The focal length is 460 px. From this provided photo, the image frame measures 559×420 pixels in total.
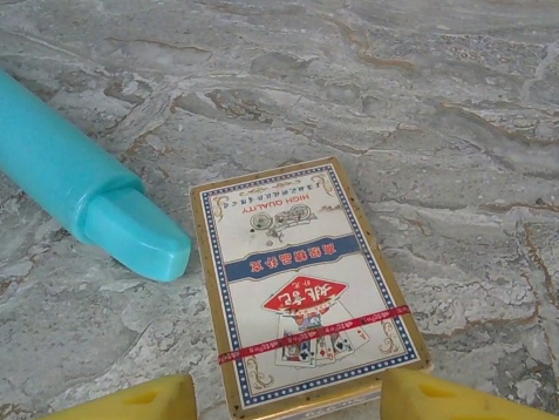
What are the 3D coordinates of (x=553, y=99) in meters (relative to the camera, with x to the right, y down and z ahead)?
(0.135, -0.054, 0.223)

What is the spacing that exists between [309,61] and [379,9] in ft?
0.223

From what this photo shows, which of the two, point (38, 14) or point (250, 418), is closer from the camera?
point (250, 418)

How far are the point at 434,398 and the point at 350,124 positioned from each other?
0.159 metres

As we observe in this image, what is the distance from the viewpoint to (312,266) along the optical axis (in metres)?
0.149

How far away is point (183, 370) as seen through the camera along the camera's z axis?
0.485 feet

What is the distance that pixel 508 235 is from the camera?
0.575 feet

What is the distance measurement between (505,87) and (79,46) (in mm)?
237

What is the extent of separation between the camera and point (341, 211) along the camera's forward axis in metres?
0.163

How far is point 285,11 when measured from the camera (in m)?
0.284

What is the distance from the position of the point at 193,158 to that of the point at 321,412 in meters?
0.123

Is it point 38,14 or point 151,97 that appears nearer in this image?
point 151,97

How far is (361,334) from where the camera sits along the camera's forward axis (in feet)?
0.440

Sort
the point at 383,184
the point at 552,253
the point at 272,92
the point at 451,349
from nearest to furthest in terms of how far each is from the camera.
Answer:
the point at 451,349 → the point at 552,253 → the point at 383,184 → the point at 272,92

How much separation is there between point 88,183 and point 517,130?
7.32 inches

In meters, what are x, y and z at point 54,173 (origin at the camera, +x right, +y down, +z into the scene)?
(-0.083, -0.014, 0.169)

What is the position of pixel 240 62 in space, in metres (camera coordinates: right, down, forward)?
(-0.021, -0.080, 0.252)

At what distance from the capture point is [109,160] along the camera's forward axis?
172 mm

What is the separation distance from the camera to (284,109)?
22.6cm

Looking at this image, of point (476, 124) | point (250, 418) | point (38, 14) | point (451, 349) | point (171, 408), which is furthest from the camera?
point (38, 14)

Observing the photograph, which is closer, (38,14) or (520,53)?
(520,53)

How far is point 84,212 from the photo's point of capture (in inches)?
6.33

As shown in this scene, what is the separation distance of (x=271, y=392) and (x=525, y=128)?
17.0cm
